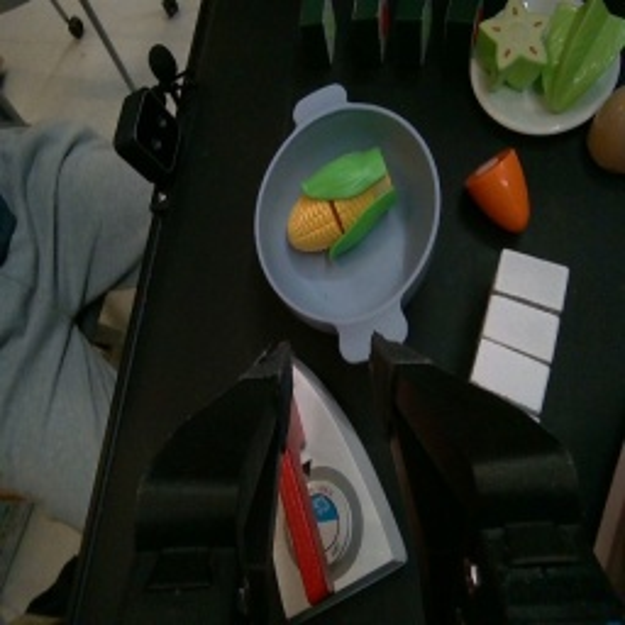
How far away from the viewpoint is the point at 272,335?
1.200 ft
